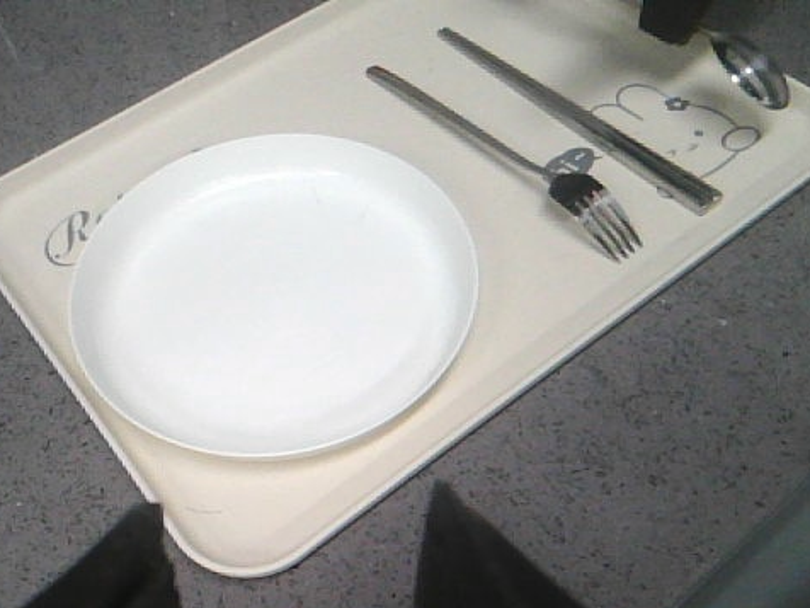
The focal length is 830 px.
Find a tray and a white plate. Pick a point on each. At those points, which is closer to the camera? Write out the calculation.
Tray: pixel (244, 518), depth ~ 33.0 cm
White plate: pixel (274, 293), depth ~ 38.8 cm
Compare the depths: 33.0 < 38.8
Closer to the camera: tray
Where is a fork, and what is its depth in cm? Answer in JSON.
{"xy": [581, 195], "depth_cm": 38.5}
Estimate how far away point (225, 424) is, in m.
0.351
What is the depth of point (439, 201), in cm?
39.2
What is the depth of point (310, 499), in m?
0.332
